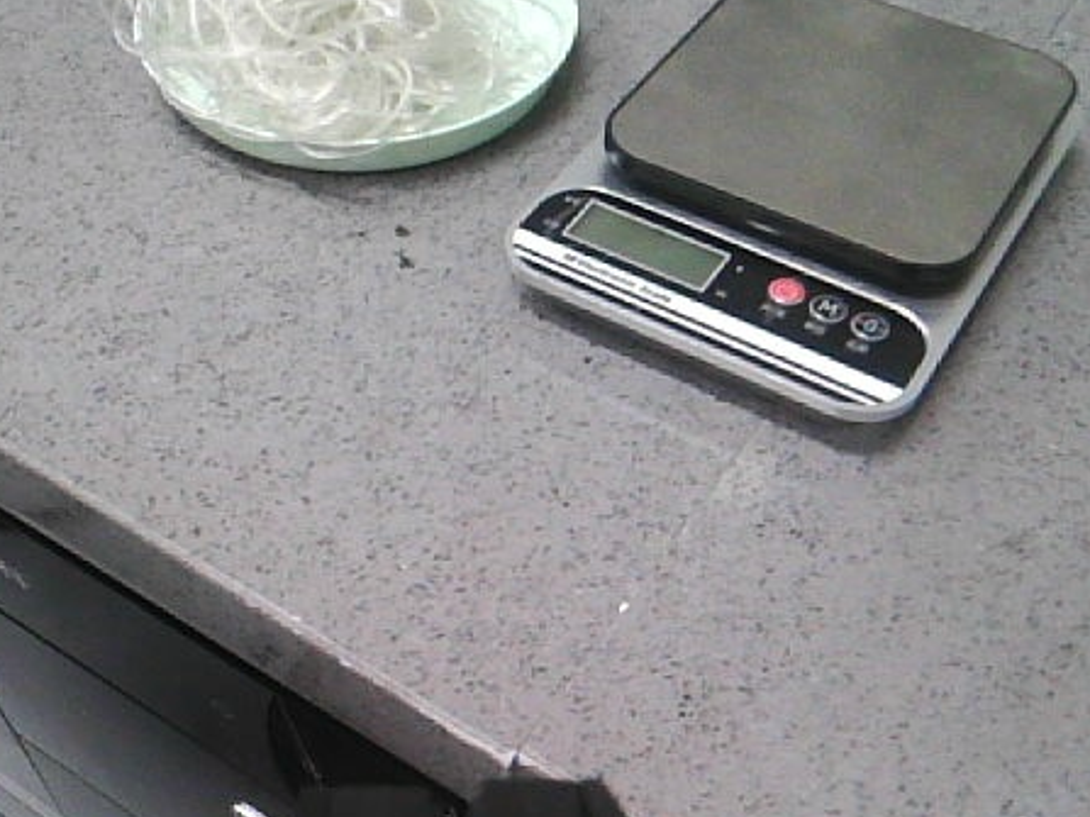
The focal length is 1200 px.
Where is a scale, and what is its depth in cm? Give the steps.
Pixel: (805, 201)
Edge pixels: (625, 99), (998, 264)
Apparent size = √((998 - 625)² + (264 - 99)²) = 408 px
Real size ≈ 14.1 cm
Distance from the camera = focal length · real size / apparent size = 1200 · 14.1 / 408 = 41.5 cm
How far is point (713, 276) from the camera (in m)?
0.404
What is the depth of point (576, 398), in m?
0.402
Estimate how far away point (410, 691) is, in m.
0.338
